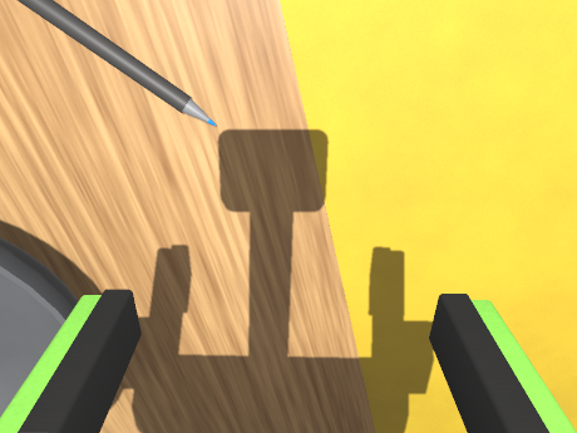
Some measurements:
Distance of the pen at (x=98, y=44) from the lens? 15.1 centimeters
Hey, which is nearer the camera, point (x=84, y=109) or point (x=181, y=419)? point (x=84, y=109)
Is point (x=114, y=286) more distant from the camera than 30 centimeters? no
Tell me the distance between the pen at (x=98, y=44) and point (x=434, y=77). 12.8 centimeters
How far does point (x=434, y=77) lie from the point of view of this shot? 16.4 centimeters
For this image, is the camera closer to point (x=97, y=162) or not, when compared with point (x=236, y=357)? yes
